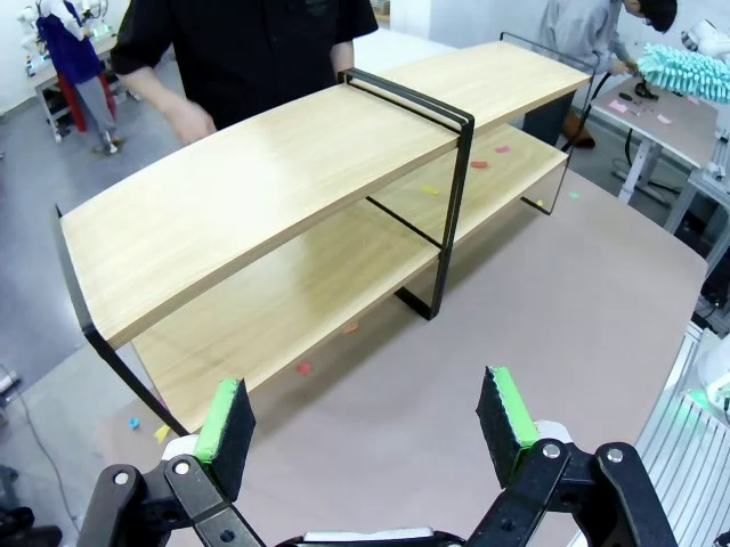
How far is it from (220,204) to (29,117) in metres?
5.431

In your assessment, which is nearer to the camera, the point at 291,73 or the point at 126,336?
the point at 126,336

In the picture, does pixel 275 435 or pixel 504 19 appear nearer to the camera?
pixel 275 435

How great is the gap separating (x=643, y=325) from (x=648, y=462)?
0.271 m

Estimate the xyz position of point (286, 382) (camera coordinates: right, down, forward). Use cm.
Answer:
(-11.7, 15.5, 60.3)

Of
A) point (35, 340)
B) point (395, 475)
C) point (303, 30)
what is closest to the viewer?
point (395, 475)

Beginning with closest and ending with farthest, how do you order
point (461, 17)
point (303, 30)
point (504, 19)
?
1. point (303, 30)
2. point (461, 17)
3. point (504, 19)

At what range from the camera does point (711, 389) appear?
0.661 m

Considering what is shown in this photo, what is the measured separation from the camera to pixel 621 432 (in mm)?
529

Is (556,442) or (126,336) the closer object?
(556,442)

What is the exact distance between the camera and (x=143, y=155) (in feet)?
8.749

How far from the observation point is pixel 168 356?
0.450 m

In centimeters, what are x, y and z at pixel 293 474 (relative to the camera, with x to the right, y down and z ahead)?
(-9.6, 26.3, 51.0)

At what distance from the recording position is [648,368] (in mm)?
599

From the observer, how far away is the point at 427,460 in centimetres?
52.3

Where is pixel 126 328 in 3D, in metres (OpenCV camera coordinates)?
(-0.172, 0.035, 0.263)

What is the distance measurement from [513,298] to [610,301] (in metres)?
0.205

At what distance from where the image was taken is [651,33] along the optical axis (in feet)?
6.959

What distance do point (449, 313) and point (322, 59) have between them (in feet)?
1.890

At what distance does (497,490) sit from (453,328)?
0.891ft

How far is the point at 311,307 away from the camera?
0.498 metres

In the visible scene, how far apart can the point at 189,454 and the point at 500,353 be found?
59.8cm

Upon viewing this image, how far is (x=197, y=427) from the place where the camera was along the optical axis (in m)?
0.395
